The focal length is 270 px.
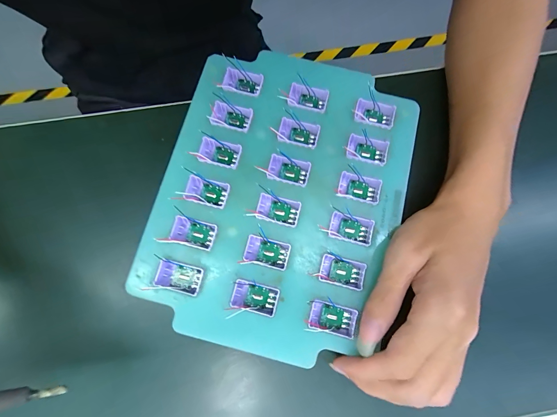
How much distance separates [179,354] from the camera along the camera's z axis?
1.056 feet

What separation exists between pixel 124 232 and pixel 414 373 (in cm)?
34.0

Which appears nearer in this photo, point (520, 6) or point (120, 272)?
point (520, 6)

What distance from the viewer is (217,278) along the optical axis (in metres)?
0.191

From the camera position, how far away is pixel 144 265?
19.2cm

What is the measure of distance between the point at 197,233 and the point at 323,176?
10.5 centimetres

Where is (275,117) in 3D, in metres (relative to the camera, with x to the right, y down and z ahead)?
(-0.002, -0.072, 0.216)

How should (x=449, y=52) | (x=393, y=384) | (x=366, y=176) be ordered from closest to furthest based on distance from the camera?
(x=393, y=384) → (x=366, y=176) → (x=449, y=52)

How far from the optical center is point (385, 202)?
0.664ft

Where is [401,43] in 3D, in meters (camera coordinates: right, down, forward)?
(0.512, -0.688, 1.130)

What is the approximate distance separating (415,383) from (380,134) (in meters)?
0.170

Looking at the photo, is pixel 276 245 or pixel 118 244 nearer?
pixel 276 245

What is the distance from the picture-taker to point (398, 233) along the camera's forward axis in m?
0.185

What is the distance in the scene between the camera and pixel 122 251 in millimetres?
342

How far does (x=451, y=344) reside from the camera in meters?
0.153

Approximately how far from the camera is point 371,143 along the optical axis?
21.7 centimetres

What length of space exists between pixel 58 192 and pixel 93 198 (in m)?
0.035

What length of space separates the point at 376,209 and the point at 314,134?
0.254 feet

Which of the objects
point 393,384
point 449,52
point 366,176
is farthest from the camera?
point 449,52

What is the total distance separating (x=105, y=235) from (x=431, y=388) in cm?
35.9

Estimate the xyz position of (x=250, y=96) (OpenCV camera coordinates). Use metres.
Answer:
(-0.023, -0.093, 0.223)

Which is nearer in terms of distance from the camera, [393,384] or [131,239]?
[393,384]

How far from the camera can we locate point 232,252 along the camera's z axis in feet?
0.638
